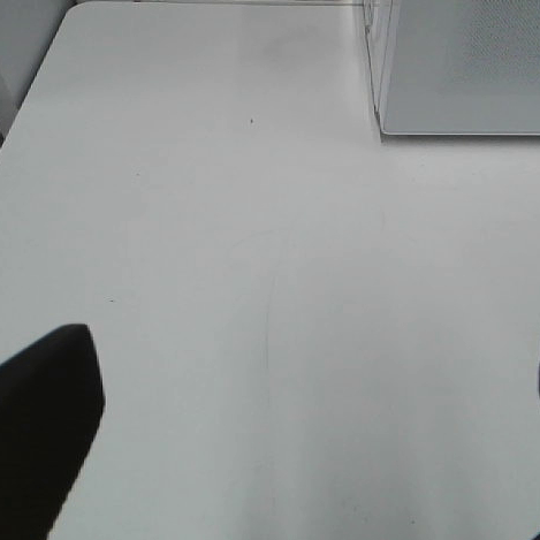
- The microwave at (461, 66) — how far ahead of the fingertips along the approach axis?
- 40.1cm
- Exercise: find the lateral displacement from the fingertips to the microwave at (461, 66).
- right by 12.2cm
